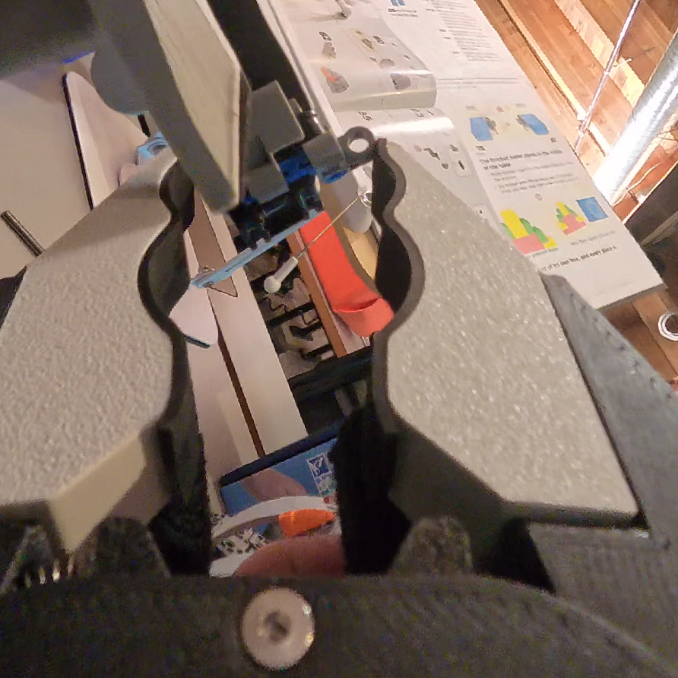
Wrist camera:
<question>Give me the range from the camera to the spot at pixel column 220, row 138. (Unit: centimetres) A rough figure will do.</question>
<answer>about 10 centimetres</answer>
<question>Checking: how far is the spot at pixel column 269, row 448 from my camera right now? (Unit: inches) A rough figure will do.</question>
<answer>about 23 inches</answer>
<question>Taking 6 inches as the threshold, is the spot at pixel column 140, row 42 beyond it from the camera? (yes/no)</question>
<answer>no</answer>
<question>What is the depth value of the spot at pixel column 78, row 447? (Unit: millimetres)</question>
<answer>about 69 millimetres</answer>
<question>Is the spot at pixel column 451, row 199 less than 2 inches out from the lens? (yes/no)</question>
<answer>no</answer>
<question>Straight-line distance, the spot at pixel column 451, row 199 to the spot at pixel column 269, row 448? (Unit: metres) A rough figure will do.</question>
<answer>about 0.49 metres</answer>
